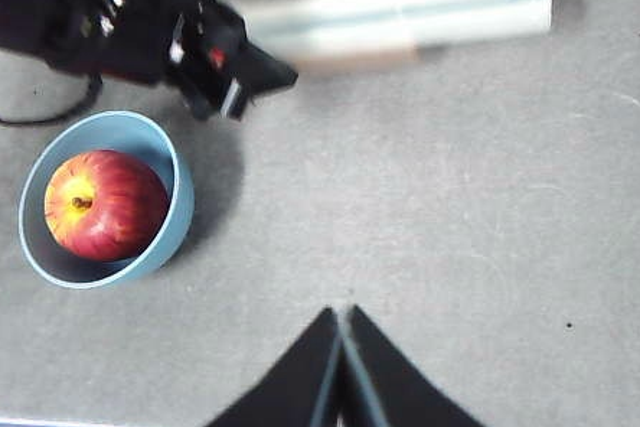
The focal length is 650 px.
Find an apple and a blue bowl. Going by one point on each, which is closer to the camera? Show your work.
Apple: pixel (107, 202), depth: about 40.5 cm
Blue bowl: pixel (117, 130), depth: about 45.0 cm
Comparison: 40.5 < 45.0
Answer: apple
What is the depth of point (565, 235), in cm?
38.3
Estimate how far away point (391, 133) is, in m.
0.436
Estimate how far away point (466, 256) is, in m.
0.397
